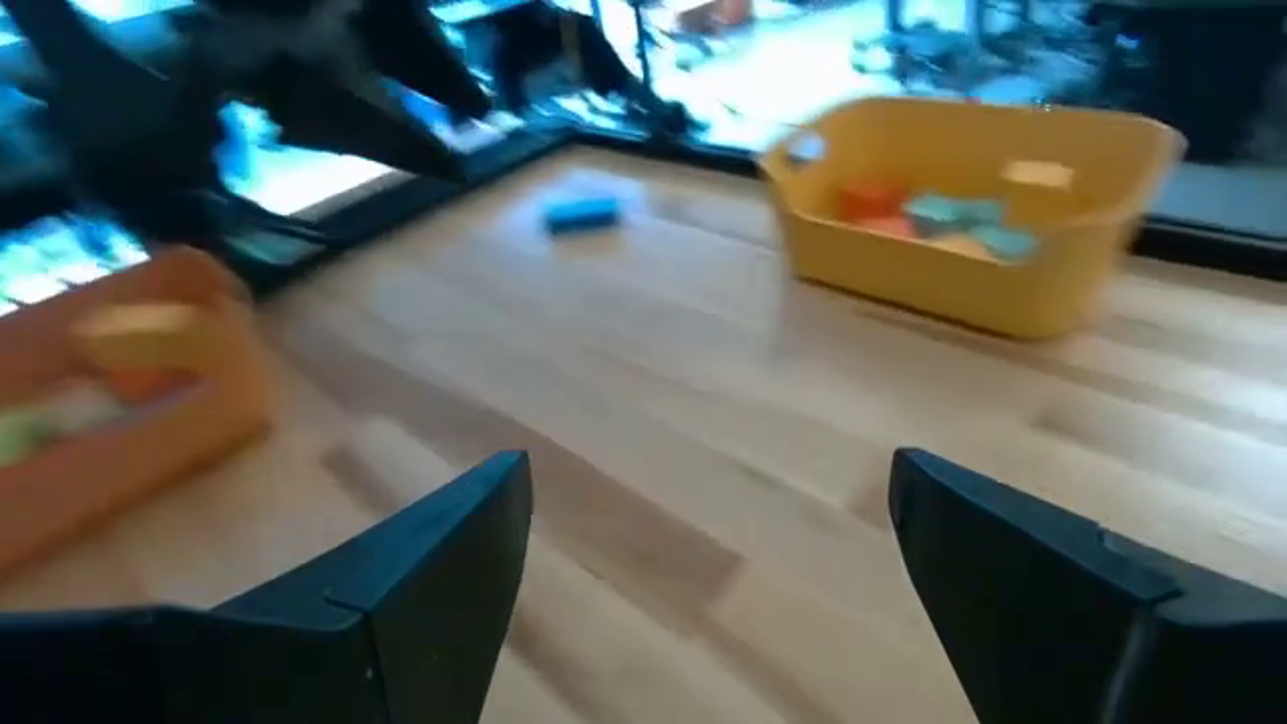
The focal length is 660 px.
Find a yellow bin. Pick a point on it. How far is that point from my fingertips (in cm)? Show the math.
Where the fingertips would meet: at (721, 475), depth ≈ 10.9 cm
Yellow bin: at (1074, 163), depth ≈ 39.0 cm
Ahead = object depth - fingertip depth = 39.0 - 10.9 = 28.1 cm
Right of the fingertips ≈ 23.9 cm
Down from the fingertips ≈ -13.8 cm
Total distance = sqrt(ahead^2 + right^2 + down^2) = sqrt(28.1^2 + 23.9^2 + (-13.8)^2) = 39.4 cm
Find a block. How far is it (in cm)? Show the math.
Location: (584, 214)
Edges: (545, 220), (619, 210)
Span in the image = sqrt((619 - 545)^2 + (220 - 210)^2) = 75 px
Real span ≈ 6.1 cm
Distance = focal length * real span / span in the image = 660 * 6.1 / 75 = 53.7 cm
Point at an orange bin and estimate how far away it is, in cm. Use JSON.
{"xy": [83, 479], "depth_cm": 31.9}
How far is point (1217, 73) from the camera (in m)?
2.073
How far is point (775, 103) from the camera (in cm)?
325.6
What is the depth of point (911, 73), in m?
3.257
